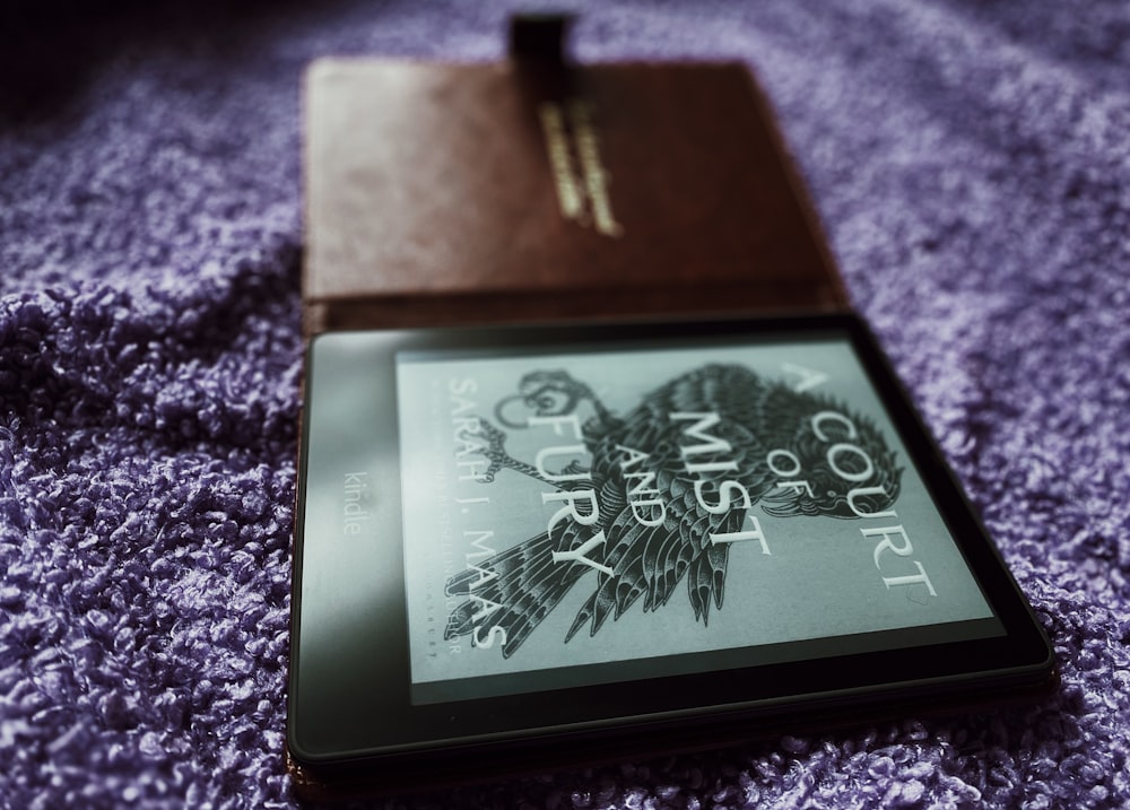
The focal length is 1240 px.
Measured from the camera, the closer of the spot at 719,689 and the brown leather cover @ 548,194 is the spot at 719,689.
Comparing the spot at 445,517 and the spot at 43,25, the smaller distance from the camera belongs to the spot at 445,517.
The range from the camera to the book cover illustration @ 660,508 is 0.326 meters.
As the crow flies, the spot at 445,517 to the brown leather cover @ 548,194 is 0.140 meters.
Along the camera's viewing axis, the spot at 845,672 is 0.303 meters out.
